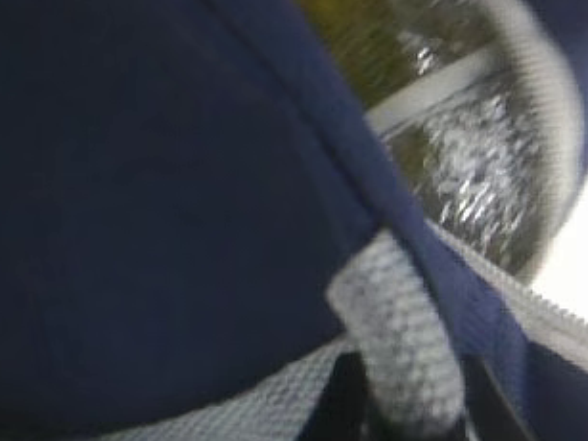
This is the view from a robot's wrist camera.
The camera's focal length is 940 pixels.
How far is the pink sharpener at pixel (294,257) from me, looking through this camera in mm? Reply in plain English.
I'd need a view that shows the pink sharpener, and this one doesn't.
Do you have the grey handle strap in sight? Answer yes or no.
yes
